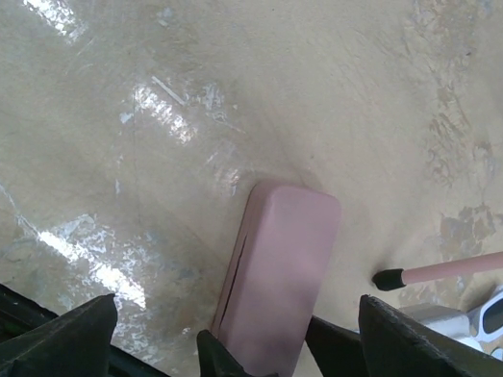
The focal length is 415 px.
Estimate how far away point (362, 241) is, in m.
0.375
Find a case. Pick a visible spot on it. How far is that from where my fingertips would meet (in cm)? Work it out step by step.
Where the fingertips would meet: at (236, 302), depth: about 14.8 cm
Case: at (236, 303), depth: about 30.1 cm
Forward = object depth - fingertip depth = 30.1 - 14.8 = 15.3 cm
Right of the fingertips: about -0.8 cm
Down from the fingertips: about 2.6 cm
Total distance = sqrt(forward^2 + right^2 + down^2) = sqrt(15.3^2 + (-0.8)^2 + 2.6^2) = 15.5 cm
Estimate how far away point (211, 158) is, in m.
0.290
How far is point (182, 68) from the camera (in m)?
0.264
